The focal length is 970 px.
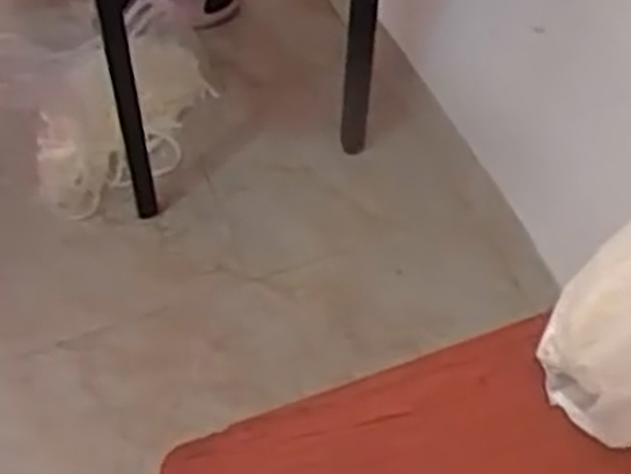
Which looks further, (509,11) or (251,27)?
(251,27)

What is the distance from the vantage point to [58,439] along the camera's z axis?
48.27 inches

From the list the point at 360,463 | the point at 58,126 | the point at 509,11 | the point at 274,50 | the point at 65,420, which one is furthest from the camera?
the point at 274,50

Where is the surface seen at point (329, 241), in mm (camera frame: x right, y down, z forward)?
(21, 7, 1447)

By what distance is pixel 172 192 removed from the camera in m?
1.485

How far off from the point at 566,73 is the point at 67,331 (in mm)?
801

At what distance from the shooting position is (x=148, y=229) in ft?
4.783

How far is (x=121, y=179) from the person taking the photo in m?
1.500

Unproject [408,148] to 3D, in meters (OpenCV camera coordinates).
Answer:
(0.149, -0.143, 1.567)

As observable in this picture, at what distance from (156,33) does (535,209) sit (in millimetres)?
649

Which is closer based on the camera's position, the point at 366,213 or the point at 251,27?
the point at 366,213

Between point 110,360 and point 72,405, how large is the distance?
0.085 metres

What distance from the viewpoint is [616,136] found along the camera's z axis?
4.642 feet

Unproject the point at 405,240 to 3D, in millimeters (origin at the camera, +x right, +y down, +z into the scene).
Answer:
(135, 5, 1465)

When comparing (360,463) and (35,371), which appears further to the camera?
(35,371)

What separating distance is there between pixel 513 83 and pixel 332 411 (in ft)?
2.905

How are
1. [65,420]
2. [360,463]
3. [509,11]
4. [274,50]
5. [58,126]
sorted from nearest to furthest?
[360,463] → [65,420] → [509,11] → [58,126] → [274,50]

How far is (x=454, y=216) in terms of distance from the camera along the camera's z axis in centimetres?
148.8

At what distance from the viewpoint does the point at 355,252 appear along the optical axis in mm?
1434

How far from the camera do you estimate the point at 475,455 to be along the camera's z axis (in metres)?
0.657

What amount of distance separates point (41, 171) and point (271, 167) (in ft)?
1.171

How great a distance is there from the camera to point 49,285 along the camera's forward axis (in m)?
1.407

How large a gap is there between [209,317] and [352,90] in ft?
1.387
